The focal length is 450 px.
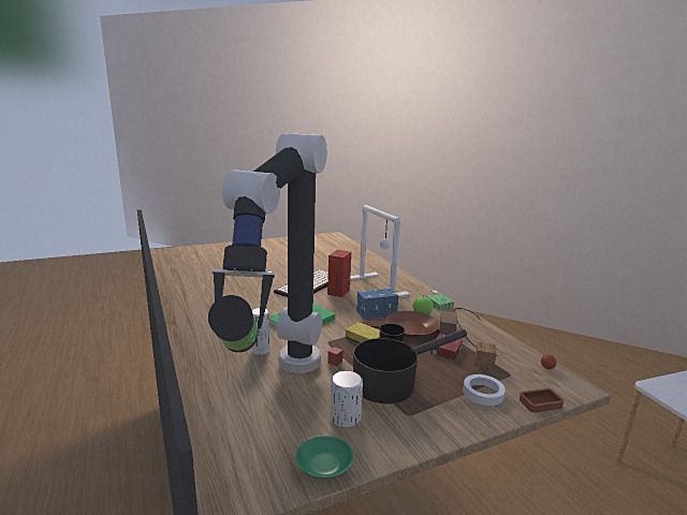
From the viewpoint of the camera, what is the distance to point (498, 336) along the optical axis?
4.931 feet

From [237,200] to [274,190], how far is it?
0.088 meters

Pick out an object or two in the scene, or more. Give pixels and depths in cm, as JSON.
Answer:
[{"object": "plate", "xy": [413, 322], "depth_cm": 156.9}, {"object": "bowl", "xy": [324, 456], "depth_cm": 95.5}, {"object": "can", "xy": [346, 398], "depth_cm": 101.9}, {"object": "box", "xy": [449, 349], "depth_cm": 135.1}]

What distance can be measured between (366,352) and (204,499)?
0.560m

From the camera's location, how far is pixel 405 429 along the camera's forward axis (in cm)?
104.9

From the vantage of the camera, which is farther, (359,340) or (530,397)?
(359,340)

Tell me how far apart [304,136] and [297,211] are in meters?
0.184

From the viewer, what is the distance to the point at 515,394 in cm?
119.7

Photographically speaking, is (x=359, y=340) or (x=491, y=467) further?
(x=491, y=467)

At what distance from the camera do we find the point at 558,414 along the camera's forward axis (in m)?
1.126

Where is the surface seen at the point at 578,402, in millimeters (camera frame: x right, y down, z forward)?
(610, 378, 1170)

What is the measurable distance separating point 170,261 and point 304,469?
1455 millimetres

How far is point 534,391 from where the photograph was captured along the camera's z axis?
117.9cm

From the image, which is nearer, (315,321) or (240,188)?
(240,188)

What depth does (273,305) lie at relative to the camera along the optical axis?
1.674 meters

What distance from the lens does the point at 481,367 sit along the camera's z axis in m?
1.313

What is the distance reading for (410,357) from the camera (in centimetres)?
122.7

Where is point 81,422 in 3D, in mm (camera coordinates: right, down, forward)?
(-1409, 884, 2414)
